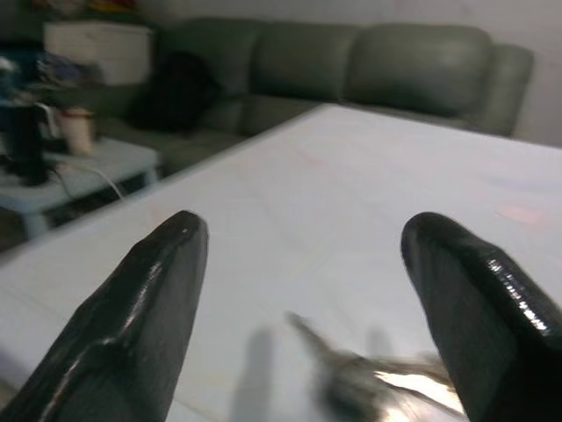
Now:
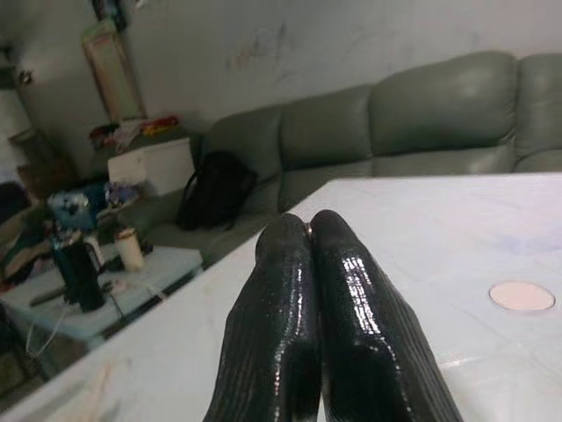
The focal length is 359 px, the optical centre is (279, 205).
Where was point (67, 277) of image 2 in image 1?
[7, 141]
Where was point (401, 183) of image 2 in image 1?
[394, 123]
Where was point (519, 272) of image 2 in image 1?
[527, 198]
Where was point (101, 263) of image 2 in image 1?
[52, 134]
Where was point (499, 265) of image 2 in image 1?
[510, 191]
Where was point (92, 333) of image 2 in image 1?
[31, 209]
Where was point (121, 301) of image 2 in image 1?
[69, 182]
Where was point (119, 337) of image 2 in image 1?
[177, 186]
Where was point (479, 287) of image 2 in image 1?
[501, 201]
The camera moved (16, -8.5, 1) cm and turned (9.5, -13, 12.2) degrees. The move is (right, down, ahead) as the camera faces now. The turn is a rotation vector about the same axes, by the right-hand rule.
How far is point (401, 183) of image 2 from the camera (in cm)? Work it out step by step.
In image 1: (394, 123)
Lens distortion: small
With the camera's turn undone = (394, 123) rotated by (-9.5, 13, -12.2) degrees = (471, 146)
Parallax in x = 471 - 401 = 70 px
Pixels from centre = 471 - 279 = 192 px
Depth = (focal length * move right - pixels from centre * move ahead) / parallax = (359 * 16 - 192 * 1) / 70 = (5744 - 192) / 70 = 5552 / 70 = 79.3 cm
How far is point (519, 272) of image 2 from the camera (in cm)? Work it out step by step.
In image 1: (527, 198)
Lens distortion: small
With the camera's turn undone = (527, 198) rotated by (-9.5, 13, -12.2) degrees = (669, 189)
Parallax in x = 669 - 519 = 150 px
Pixels from centre = 669 - 279 = 390 px
Depth = (focal length * move right - pixels from centre * move ahead) / parallax = (359 * 16 - 390 * 1) / 150 = (5744 - 390) / 150 = 5354 / 150 = 35.7 cm
